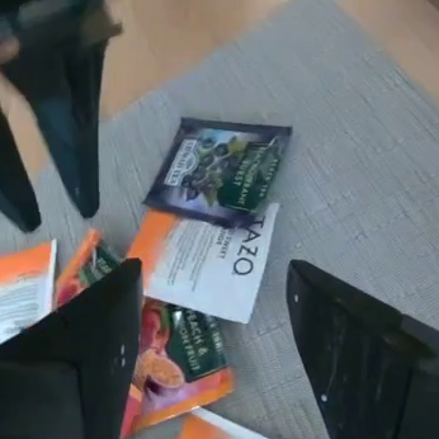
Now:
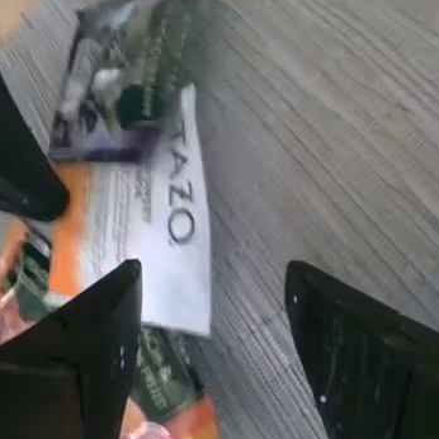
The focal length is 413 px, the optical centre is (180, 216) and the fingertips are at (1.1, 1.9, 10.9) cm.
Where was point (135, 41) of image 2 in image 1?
[233, 157]
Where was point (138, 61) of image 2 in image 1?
[239, 172]
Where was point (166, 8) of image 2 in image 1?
[261, 148]
